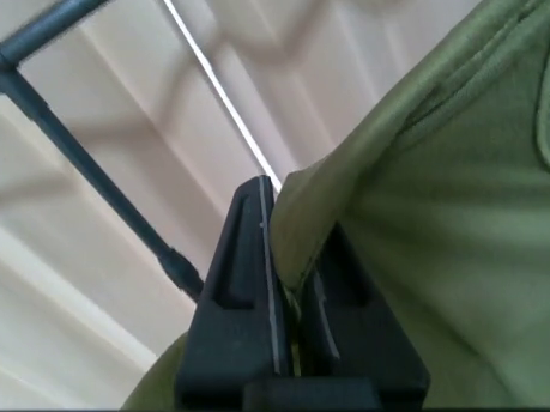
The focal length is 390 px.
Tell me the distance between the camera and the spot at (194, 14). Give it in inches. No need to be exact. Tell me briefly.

Its depth is about 18 inches.

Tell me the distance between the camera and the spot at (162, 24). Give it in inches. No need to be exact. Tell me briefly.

Its depth is about 19 inches.

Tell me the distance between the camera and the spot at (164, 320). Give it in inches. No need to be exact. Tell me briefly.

Its depth is about 30 inches.

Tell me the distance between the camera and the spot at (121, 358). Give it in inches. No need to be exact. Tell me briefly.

Its depth is about 31 inches.

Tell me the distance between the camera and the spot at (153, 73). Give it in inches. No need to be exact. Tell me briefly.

Its depth is about 21 inches.

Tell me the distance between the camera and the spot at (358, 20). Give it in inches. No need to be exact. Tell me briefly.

Its depth is about 21 inches.

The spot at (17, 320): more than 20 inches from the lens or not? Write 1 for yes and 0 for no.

1

